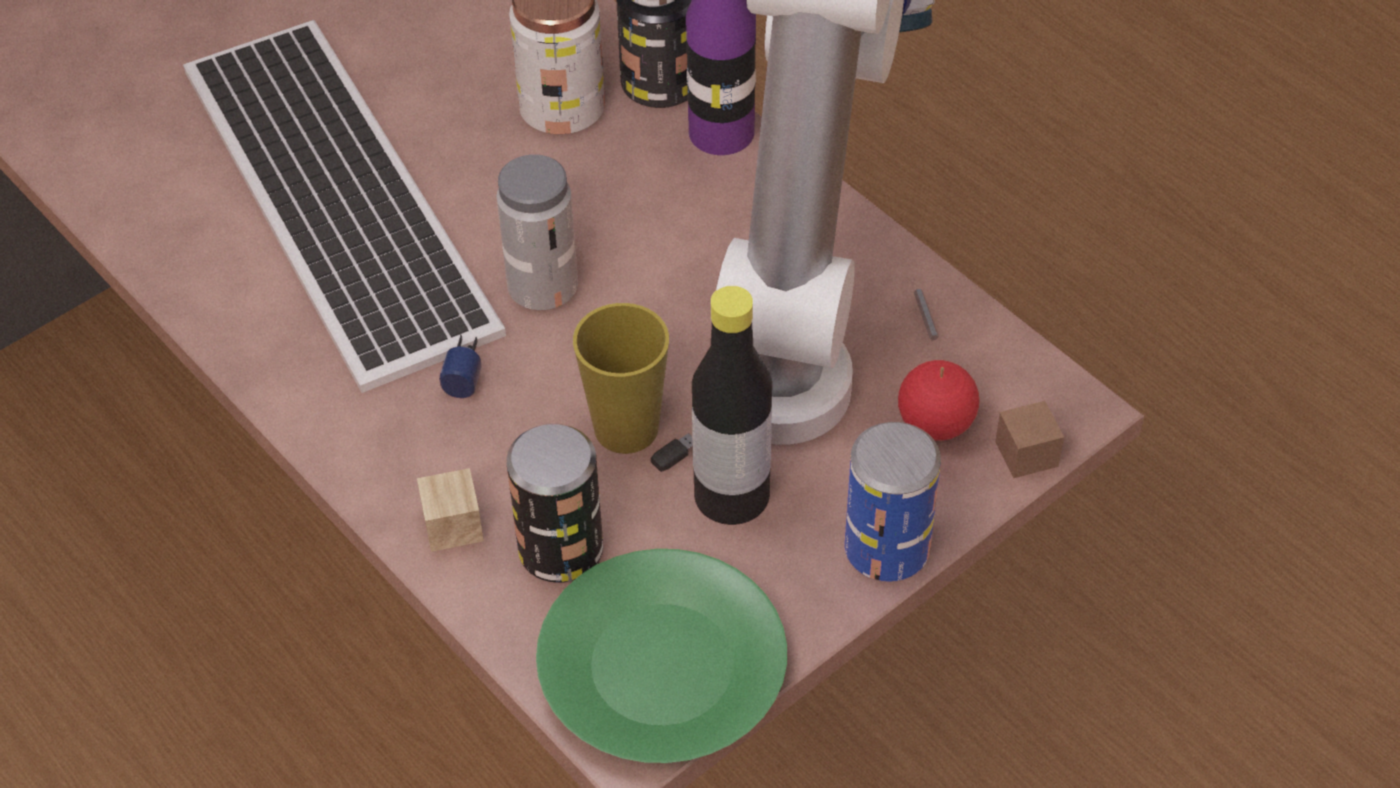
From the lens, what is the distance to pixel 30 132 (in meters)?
2.00

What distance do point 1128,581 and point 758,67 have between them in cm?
97.4

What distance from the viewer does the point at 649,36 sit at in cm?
194.0

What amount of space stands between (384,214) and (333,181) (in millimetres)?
65

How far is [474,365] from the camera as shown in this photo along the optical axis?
1.79m

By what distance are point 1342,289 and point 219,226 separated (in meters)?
1.55

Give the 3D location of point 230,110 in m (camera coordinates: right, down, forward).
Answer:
(-0.426, -0.257, 1.993)

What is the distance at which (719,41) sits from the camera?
73.50 inches

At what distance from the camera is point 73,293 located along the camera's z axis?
283.4 cm

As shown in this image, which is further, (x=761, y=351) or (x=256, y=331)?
(x=256, y=331)

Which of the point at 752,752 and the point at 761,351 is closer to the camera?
the point at 761,351

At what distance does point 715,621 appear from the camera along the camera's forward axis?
1657mm

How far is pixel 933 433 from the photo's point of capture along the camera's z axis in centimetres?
173.8

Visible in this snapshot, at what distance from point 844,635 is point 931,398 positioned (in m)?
0.21

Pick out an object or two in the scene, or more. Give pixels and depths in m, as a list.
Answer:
- plug [460,370]: 1.774 m
- jar [537,232]: 1.777 m

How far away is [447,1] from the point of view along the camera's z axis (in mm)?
2107

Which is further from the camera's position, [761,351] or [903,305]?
[903,305]

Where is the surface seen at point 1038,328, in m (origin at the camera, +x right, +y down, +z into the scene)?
(0.433, -0.084, 2.811)
